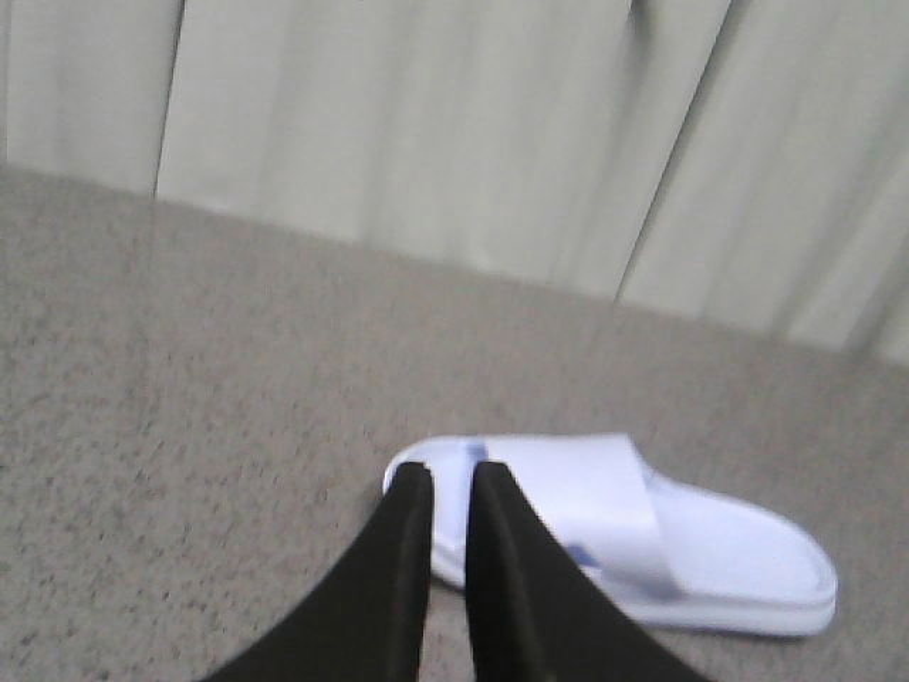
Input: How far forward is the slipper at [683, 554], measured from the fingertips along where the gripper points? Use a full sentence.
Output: In the pointing direction, the distance still to close between the jaws and the slipper at [683, 554] is 18.7 cm.
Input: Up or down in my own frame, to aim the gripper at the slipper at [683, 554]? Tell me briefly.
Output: You'd move down.
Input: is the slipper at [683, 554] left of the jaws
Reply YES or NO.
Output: NO
